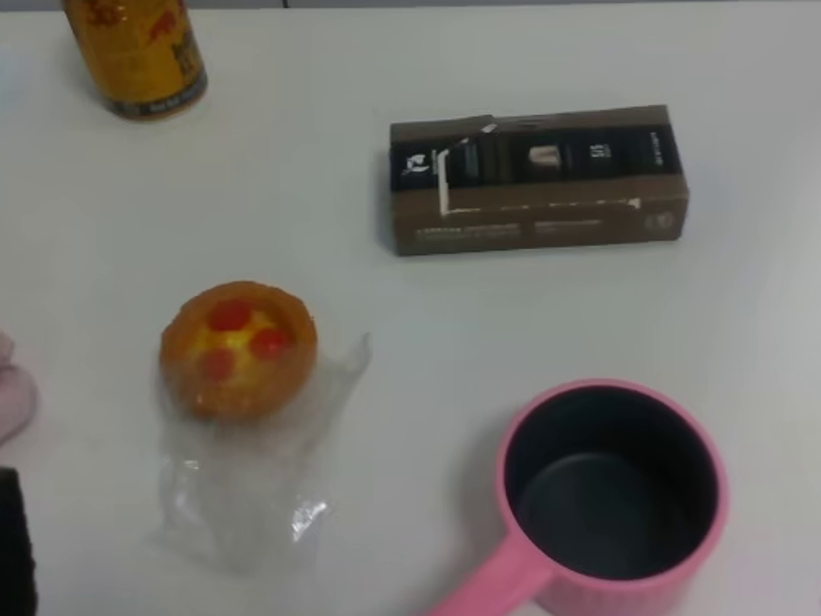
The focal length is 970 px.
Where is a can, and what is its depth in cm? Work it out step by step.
Position in the image: (131, 23)
Edge pixels: (76, 43), (186, 6)
Apparent size = sqrt((186 - 76)^2 + (43 - 6)^2) = 116 px
True size: about 6.2 cm
Depth = focal length * true size / apparent size = 970 * 6.2 / 116 = 51.8 cm
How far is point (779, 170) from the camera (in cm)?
49.8
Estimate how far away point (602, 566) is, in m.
0.37
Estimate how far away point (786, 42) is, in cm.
56.1
